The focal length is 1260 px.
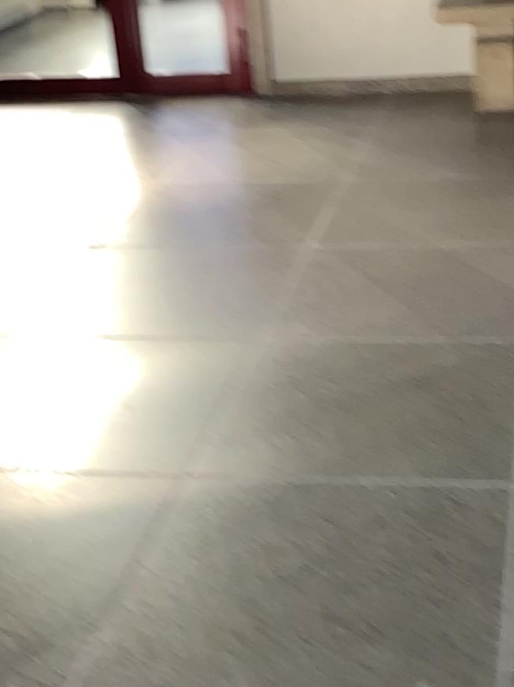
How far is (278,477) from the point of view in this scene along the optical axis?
266 cm

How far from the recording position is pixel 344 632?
2.17 metres

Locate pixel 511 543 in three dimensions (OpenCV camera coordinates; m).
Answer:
(0.47, 0.36, 2.34)

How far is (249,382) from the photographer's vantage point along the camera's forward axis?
3.07 m

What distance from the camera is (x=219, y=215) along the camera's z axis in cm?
419

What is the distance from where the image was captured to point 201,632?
2.21 m

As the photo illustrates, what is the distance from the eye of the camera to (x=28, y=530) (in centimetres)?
255

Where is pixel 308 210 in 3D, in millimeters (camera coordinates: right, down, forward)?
(171, -444, 4177)

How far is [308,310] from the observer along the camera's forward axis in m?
3.41

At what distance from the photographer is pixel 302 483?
2627 millimetres

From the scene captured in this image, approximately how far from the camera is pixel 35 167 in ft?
16.0
